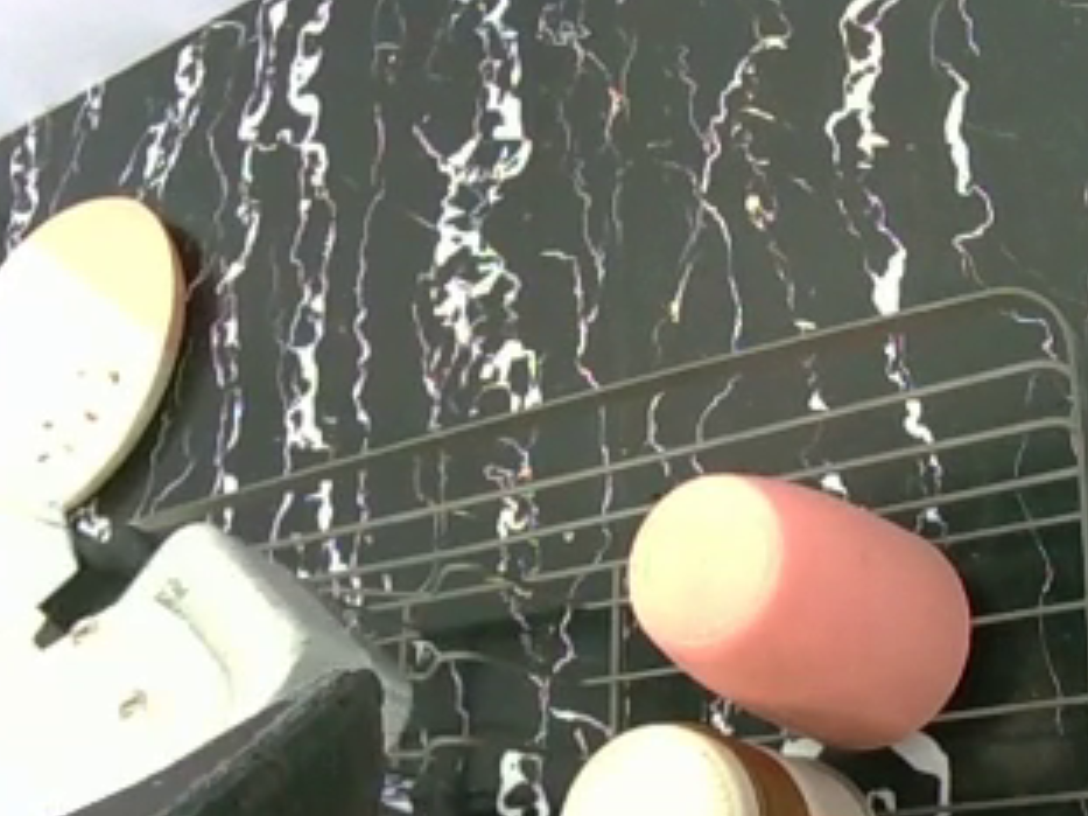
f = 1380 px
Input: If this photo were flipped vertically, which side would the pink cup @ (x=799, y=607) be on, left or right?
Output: right
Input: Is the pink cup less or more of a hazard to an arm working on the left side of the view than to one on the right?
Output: less
